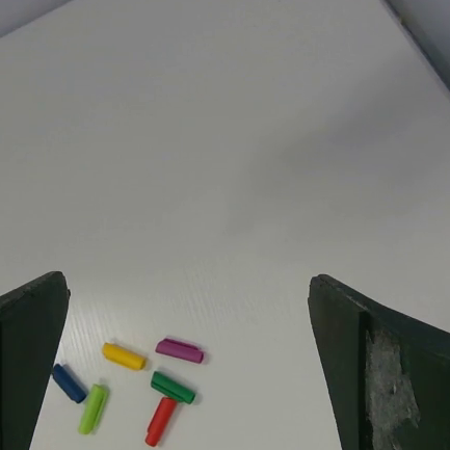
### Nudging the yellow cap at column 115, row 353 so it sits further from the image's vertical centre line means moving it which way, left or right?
left

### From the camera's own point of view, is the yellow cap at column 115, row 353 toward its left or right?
left

